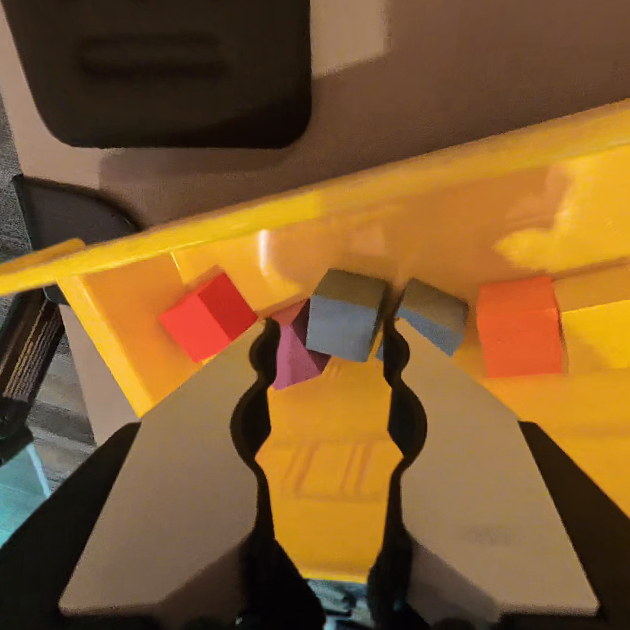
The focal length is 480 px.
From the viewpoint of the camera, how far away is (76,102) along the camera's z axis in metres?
0.181

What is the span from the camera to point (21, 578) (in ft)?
0.206

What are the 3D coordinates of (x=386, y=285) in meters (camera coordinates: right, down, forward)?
(0.028, -0.009, 0.182)

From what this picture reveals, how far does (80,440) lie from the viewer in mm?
2163

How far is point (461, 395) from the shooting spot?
0.098 m

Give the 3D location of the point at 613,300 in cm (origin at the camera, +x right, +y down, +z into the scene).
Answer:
(9.3, -0.3, 14.7)

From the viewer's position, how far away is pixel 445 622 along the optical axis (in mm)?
54

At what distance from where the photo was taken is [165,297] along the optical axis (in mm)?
211

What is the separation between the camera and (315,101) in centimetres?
17.9

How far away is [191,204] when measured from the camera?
8.34 inches

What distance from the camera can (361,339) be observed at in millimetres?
173
